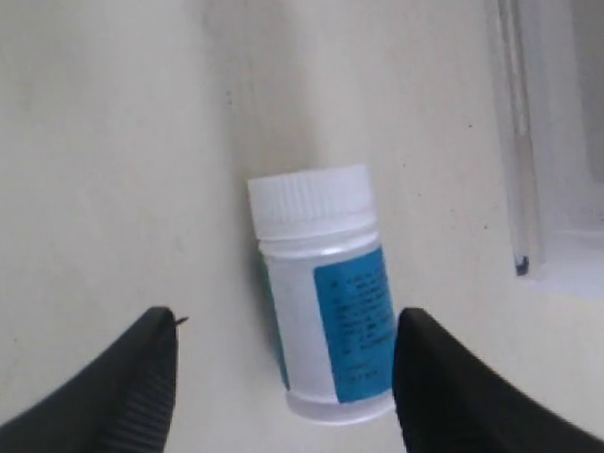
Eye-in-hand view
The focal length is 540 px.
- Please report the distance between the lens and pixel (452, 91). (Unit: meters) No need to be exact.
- Approximately 0.23 m.
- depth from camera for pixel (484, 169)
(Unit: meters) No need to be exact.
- Approximately 0.23 m.
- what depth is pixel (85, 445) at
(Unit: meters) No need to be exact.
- Approximately 0.07 m.
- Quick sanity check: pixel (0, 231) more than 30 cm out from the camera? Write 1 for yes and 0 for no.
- 0
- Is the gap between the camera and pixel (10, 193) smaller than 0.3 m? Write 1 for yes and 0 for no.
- 1
